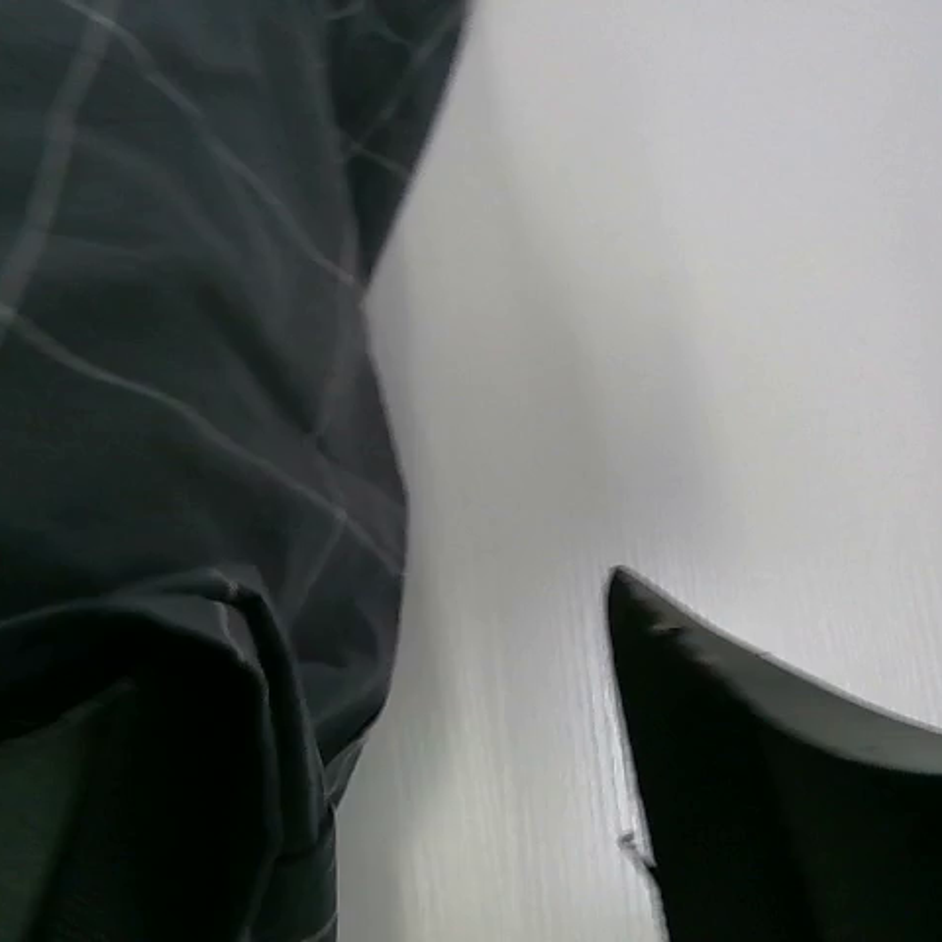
Checking alignment with the fabric at (110, 466): does the arm go left or right?
(A) left
(B) right
A
